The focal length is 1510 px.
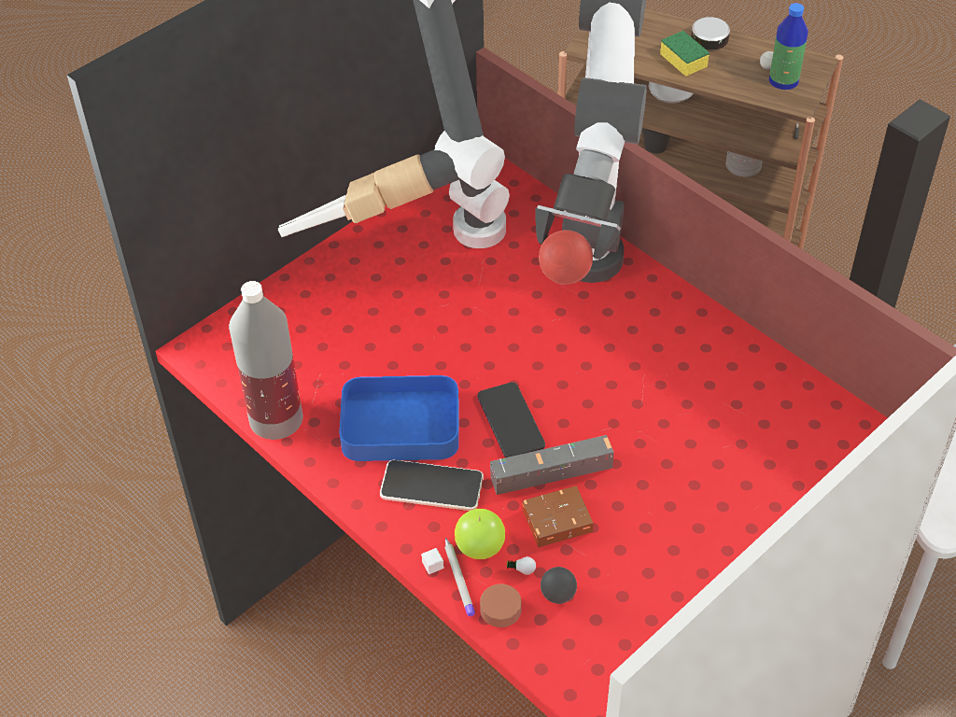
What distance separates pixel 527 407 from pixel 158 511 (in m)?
1.303

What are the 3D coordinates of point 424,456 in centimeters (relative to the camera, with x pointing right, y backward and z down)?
(-8.6, -240.7, 15.6)

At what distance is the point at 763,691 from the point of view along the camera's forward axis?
2432mm

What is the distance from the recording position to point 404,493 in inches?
93.03

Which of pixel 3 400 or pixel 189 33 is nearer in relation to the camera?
pixel 189 33

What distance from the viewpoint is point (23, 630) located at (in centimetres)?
325.6

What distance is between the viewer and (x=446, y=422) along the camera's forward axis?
2.460 metres

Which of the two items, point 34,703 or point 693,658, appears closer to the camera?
point 693,658

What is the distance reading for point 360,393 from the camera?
250.2 cm

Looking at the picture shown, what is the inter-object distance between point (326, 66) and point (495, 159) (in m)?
0.391

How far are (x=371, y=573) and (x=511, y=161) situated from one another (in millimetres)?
1017

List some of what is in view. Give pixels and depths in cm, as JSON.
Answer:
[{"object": "bottle", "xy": [265, 365], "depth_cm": 230.6}, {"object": "tray", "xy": [400, 418], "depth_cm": 246.6}]

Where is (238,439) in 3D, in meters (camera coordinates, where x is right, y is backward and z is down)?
(-0.460, -2.897, 0.155)

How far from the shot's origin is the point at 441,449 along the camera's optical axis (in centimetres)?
239.4

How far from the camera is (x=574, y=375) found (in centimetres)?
252.3

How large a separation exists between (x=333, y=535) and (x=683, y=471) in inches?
47.04

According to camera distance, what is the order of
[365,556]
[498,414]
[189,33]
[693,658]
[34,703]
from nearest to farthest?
1. [693,658]
2. [189,33]
3. [498,414]
4. [34,703]
5. [365,556]

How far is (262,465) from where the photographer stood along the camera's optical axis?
3.008m
